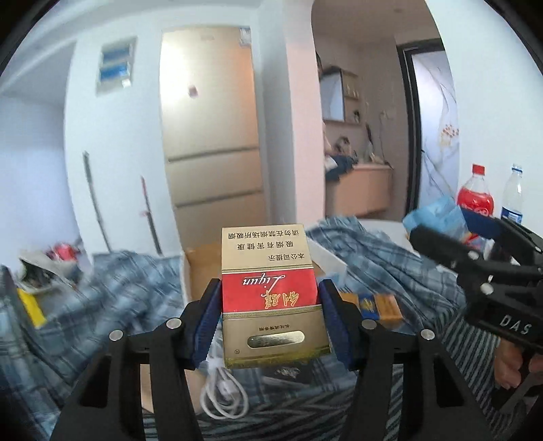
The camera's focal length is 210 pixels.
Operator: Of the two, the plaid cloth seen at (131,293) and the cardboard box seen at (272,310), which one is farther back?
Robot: the plaid cloth
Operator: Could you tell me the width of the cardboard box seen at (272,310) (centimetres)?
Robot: approximately 5 centimetres
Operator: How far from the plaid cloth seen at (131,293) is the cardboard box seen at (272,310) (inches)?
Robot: approximately 12 inches
